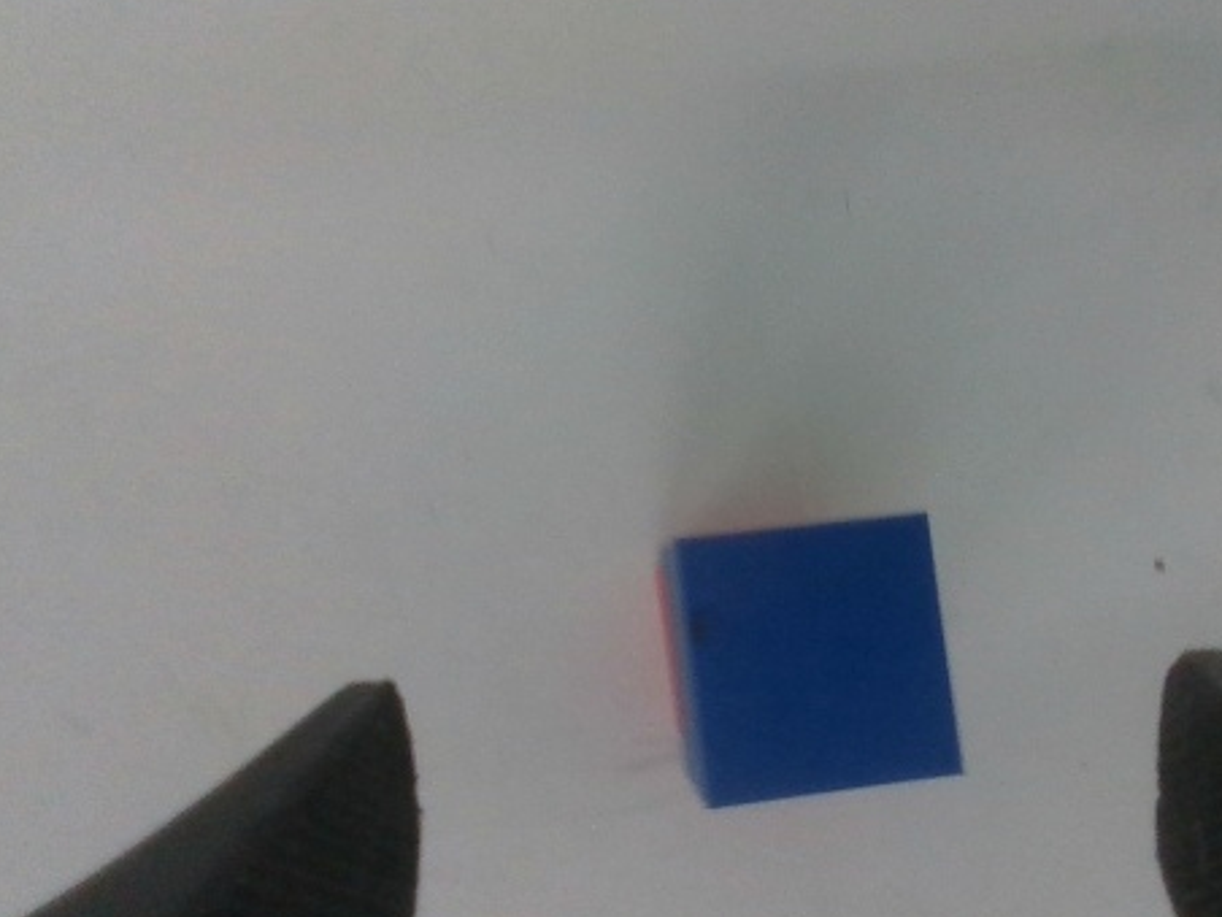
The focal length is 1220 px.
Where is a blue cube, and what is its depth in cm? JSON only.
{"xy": [801, 604], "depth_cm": 25.9}
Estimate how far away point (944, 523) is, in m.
0.37
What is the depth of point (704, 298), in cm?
37.5
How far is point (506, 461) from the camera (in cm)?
35.6
